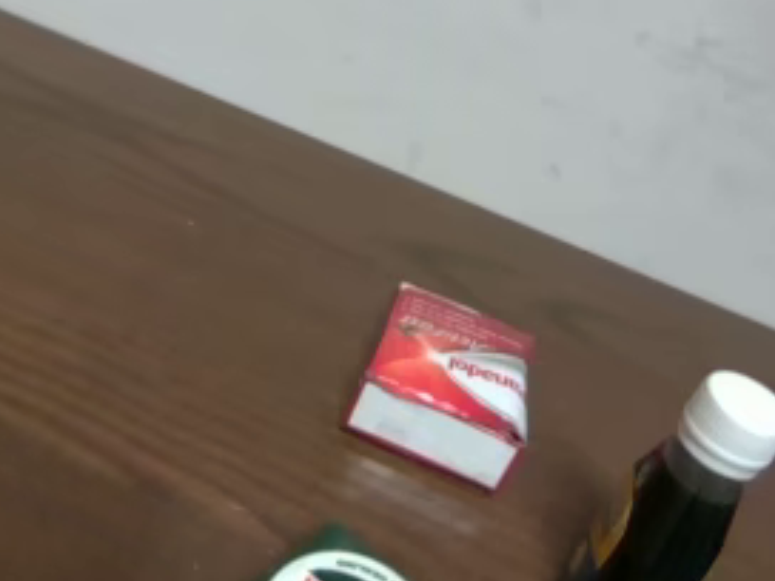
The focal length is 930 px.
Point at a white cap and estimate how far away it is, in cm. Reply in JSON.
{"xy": [736, 414], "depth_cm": 27.7}
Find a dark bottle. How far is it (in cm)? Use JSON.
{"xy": [639, 559], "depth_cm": 29.9}
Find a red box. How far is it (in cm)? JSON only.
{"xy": [437, 408], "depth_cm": 36.6}
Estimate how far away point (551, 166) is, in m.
0.58
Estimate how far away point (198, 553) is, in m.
0.31
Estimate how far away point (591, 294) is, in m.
0.56
